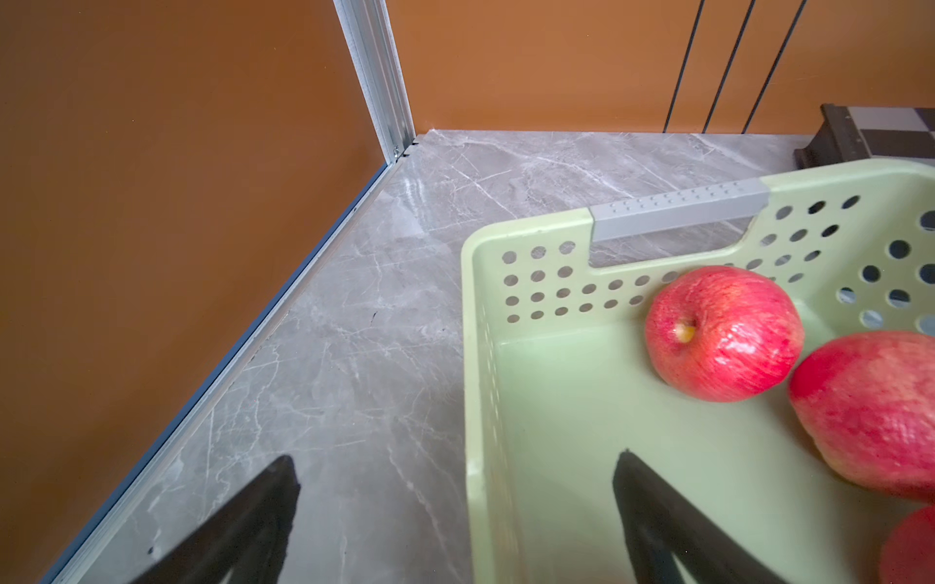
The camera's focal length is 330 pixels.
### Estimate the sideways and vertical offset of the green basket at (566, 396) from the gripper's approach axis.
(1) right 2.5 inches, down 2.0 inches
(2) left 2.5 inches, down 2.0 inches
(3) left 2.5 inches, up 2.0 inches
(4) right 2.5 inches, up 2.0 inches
(1) right 2.5 inches, down 2.0 inches

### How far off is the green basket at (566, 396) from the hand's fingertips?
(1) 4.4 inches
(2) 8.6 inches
(1) 4.4 inches

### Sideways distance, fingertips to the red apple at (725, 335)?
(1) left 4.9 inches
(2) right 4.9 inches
(2) right 4.9 inches

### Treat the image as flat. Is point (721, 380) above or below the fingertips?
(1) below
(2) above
(2) above

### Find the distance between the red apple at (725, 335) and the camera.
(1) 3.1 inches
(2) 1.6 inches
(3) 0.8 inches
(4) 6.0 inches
(4) 6.0 inches

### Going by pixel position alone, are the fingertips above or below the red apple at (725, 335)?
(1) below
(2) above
(1) below

